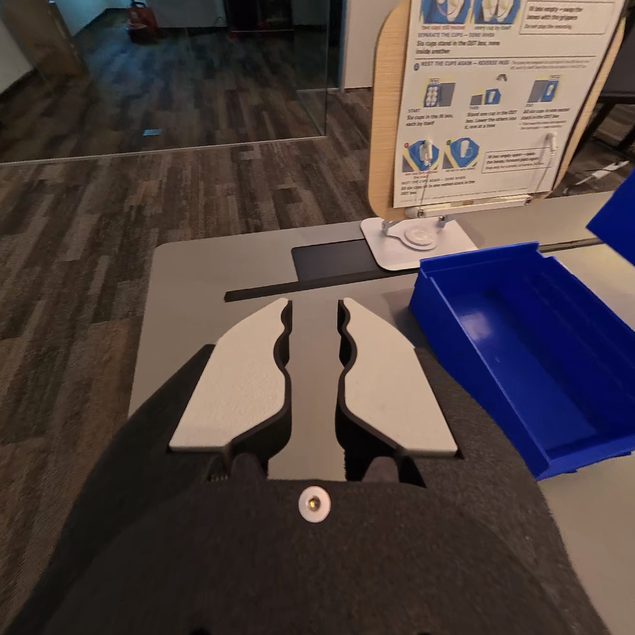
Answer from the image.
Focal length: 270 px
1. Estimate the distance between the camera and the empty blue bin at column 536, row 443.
261 millimetres
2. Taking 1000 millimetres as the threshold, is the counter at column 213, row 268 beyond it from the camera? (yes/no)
no
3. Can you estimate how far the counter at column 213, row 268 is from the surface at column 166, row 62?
5290 millimetres
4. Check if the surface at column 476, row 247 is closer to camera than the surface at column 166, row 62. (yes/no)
yes
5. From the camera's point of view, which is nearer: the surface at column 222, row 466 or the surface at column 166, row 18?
the surface at column 222, row 466
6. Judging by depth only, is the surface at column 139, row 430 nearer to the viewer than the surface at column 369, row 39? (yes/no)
yes
